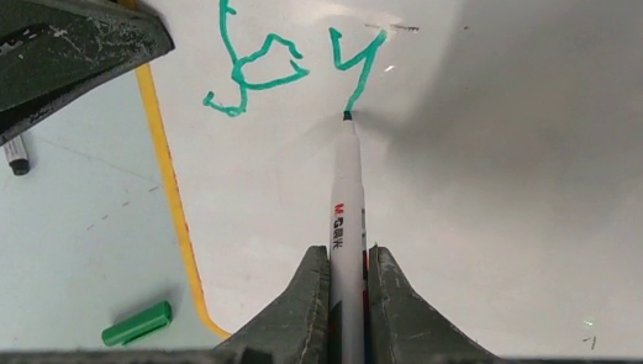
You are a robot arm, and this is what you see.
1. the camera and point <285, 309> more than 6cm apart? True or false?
True
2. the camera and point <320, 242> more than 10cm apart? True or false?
True
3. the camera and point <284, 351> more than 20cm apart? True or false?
False
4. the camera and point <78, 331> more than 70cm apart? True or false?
False
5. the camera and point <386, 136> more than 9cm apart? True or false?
True
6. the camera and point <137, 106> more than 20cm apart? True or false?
True
